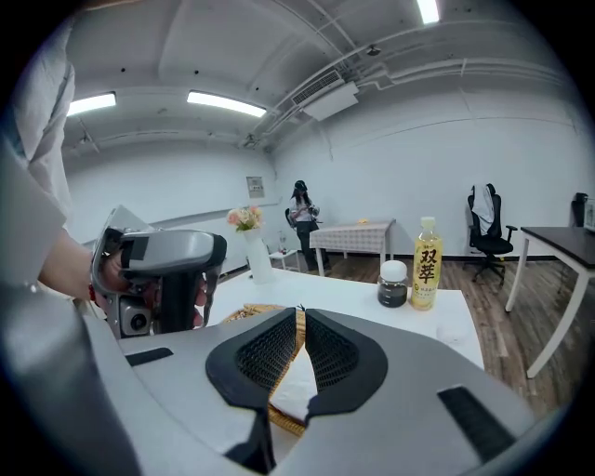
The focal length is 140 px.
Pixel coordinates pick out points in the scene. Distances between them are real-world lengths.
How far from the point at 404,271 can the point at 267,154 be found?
13.218 ft

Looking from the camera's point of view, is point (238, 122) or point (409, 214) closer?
point (409, 214)

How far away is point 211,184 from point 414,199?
3644 millimetres

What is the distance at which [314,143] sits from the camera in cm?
257.8

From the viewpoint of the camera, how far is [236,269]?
117.22 inches

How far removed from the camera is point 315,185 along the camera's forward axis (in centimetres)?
284.1

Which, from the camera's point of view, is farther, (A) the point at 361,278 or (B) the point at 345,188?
(B) the point at 345,188

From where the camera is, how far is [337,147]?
2.296 m

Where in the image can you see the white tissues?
[296,385]

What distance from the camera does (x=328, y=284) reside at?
0.451m

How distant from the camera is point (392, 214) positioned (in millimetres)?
2008

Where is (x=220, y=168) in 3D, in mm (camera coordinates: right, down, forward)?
(-1640, -1529, 2596)

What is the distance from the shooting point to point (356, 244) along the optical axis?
1.597m

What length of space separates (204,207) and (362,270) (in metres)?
3.132

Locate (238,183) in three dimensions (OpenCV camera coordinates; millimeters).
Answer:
(-1331, -1276, 2904)

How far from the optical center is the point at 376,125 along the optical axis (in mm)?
1747

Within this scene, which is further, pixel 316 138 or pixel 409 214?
pixel 316 138

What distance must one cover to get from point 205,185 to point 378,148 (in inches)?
127.08
